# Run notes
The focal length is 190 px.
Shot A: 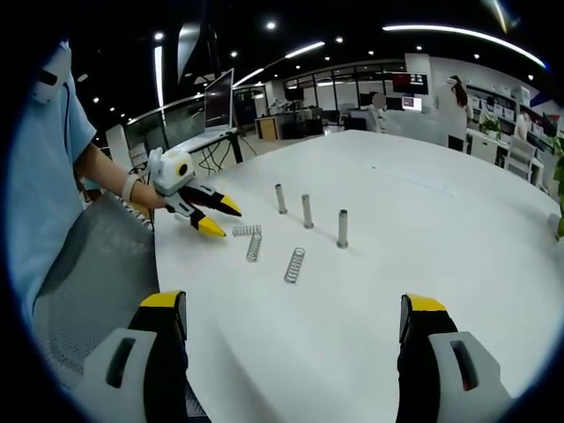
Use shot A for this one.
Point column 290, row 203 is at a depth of 39.3 centimeters.
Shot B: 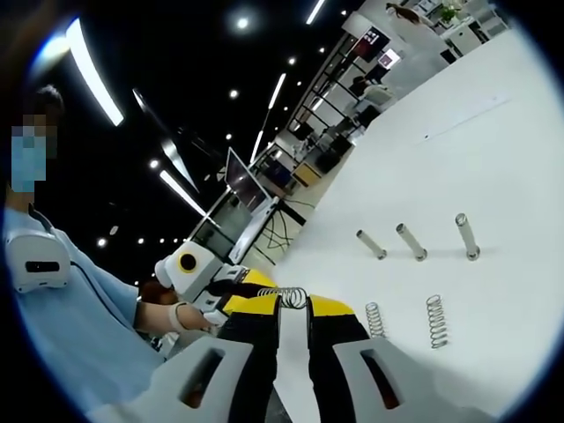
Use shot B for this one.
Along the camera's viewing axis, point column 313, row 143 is 501.7 centimeters out.
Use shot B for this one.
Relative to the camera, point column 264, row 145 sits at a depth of 555.0 centimeters.
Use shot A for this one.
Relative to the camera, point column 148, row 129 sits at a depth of 416.1 centimeters.
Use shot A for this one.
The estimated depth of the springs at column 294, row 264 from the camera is 24.8 centimeters.
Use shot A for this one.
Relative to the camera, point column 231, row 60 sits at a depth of 350.6 centimeters.
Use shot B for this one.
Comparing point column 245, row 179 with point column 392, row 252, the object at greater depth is point column 245, row 179.
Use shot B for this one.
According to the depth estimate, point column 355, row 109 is 414.7 centimeters from the camera.
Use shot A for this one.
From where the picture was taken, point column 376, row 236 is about 26.8 centimeters away.
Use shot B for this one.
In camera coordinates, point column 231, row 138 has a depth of 450.2 centimeters.
